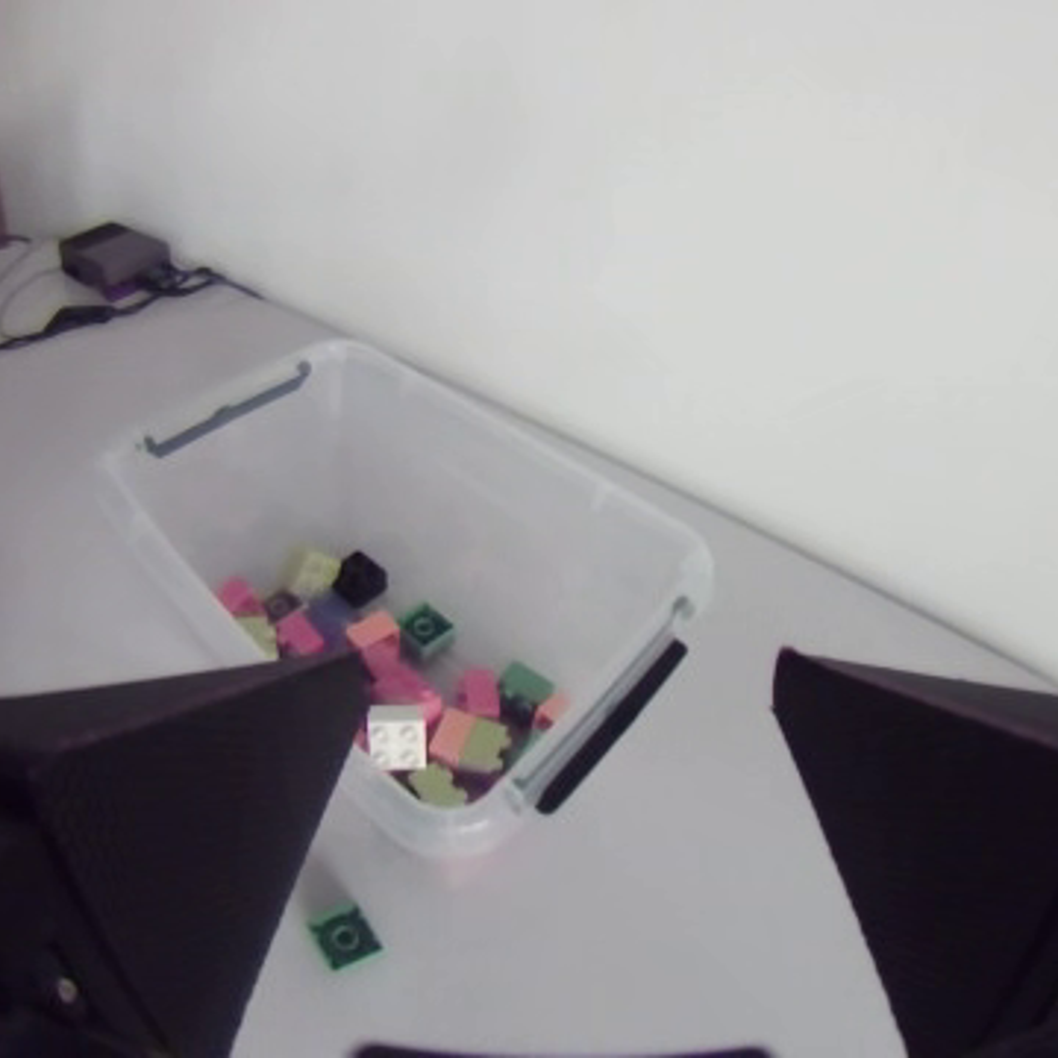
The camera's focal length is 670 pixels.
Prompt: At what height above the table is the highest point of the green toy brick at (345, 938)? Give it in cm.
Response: Approx. 2.0 centimeters.

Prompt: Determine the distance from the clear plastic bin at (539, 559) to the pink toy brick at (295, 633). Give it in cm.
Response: Approx. 17.1 centimeters.

